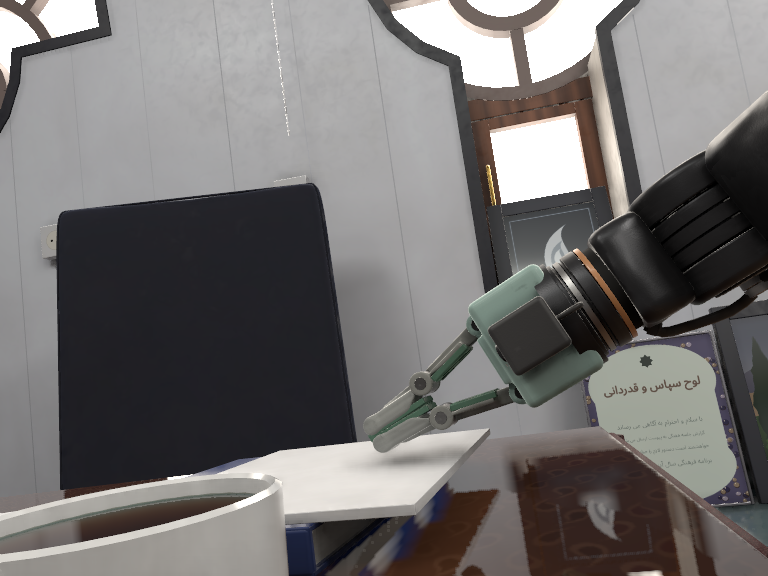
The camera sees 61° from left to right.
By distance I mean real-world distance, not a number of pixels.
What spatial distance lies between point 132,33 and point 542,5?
1.087 metres

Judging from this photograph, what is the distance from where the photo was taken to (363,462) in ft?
1.416

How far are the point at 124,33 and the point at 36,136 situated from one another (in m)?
0.364

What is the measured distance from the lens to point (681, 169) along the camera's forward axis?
352 millimetres

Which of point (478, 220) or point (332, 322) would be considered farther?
point (478, 220)

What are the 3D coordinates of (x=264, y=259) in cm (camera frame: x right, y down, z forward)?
(-23.9, -5.7, 129.7)

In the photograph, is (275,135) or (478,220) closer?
(478,220)

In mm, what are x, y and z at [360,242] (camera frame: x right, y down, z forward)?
(-56, -109, 1547)

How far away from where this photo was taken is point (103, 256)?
1277mm

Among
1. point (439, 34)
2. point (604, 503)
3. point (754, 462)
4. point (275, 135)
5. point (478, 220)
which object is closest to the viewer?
point (604, 503)

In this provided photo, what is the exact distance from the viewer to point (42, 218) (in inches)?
67.49

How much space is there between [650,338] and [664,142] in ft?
1.471

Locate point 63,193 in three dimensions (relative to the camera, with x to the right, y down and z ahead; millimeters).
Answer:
(-846, -249, 1710)

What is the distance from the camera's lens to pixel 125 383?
1.219 m

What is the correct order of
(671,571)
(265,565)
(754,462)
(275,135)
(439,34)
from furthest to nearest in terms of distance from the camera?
(439,34) → (275,135) → (754,462) → (671,571) → (265,565)

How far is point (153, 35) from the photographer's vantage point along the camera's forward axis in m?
1.706

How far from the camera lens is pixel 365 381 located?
1.512 m

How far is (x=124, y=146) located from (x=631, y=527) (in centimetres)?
167.3

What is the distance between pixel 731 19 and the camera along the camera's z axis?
1439mm

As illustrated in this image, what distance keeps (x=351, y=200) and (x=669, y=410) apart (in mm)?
836

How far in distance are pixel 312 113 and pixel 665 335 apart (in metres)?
1.353

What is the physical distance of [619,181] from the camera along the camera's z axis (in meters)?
1.517

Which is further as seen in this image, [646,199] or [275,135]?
[275,135]
